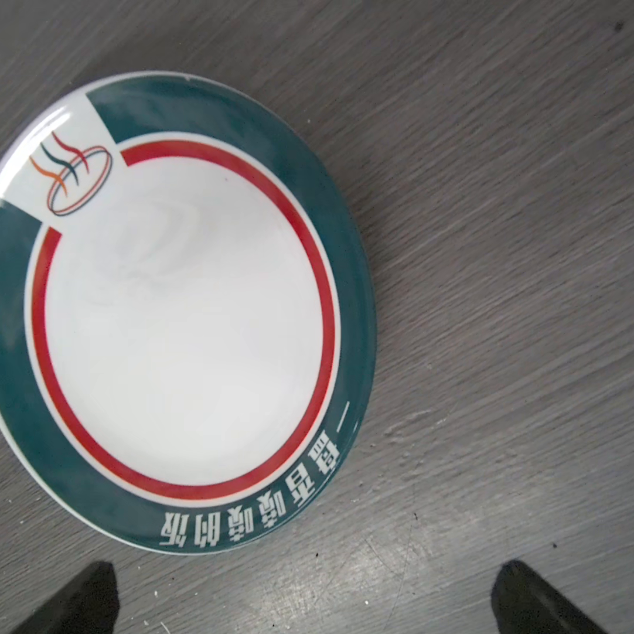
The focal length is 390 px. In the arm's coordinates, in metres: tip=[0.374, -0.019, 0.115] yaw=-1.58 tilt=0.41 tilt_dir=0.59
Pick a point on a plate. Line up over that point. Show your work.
Plate: pixel (171, 318)
Spot straight below the gripper: (367, 438)
Gap right in the picture ≈ -0.091 m
Gap up in the picture ≈ 0.054 m
Picture right, in the arm's axes = (cos(yaw), sin(yaw)) = (cos(-1.58), sin(-1.58)) = (-0.009, -1.000)
Picture up, in the arm's axes = (-sin(yaw), cos(yaw)) = (1.000, -0.009)
Move = gap right * picture right + gap up * picture up = -0.091 * (-0.009, -1.000) + 0.054 * (1.000, -0.009) = (0.055, 0.091) m
Target = tip + move = (0.374, -0.019) + (0.055, 0.091) = (0.429, 0.072) m
Distance to move = sqrt(0.055^2 + 0.091^2) = 0.106 m
Lined up before moving (within 0.02 m)? 0.106 >= 0.02, so no
